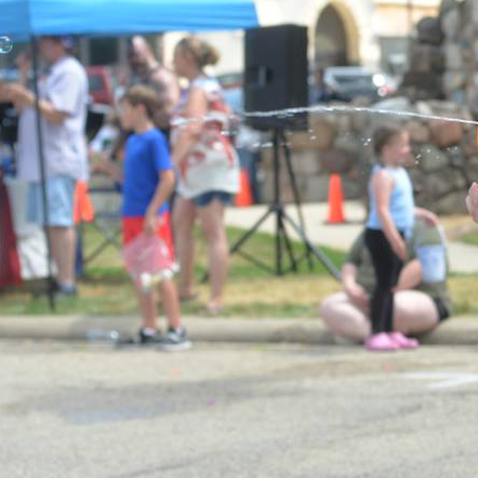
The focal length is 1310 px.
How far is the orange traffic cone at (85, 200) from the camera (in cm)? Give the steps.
Edge pixels: (84, 181), (84, 223)
True size ≈ 34.2 cm
Apparent size = 223 - 181 = 42 px
Distance = focal length · true size / apparent size = 1310 · 34.2 / 42 = 1066.7 cm
